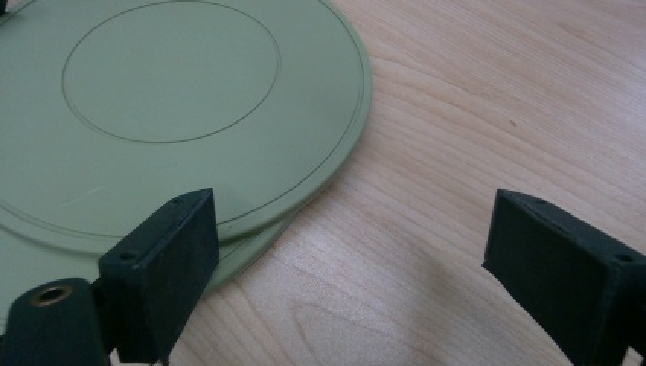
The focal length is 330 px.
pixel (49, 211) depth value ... 9.1 centimetres
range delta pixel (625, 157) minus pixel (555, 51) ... -3.5 centimetres
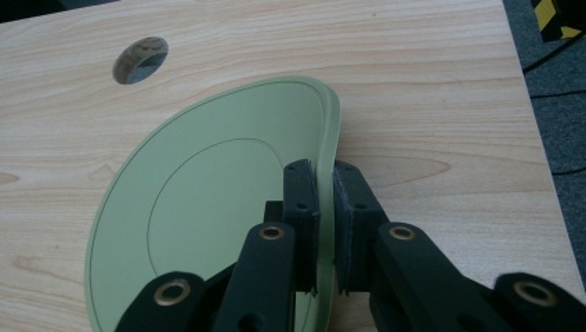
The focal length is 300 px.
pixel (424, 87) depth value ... 16.0 centimetres
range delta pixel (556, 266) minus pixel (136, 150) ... -7.3 centimetres
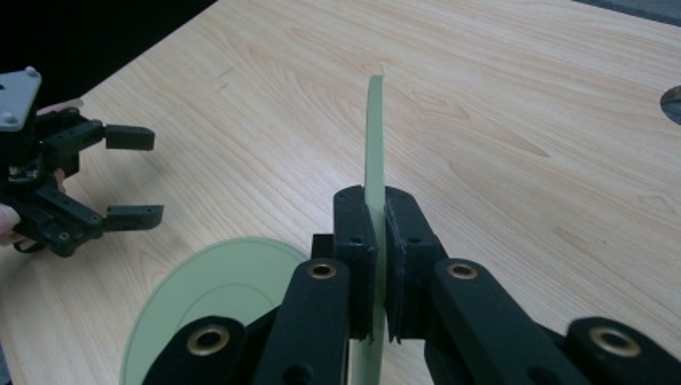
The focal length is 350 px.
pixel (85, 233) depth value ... 24.9 centimetres
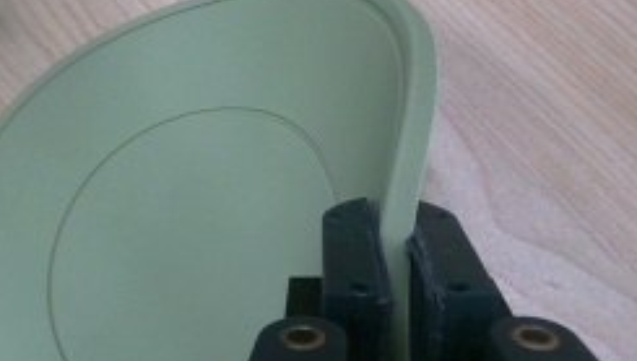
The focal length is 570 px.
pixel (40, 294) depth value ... 15.2 centimetres
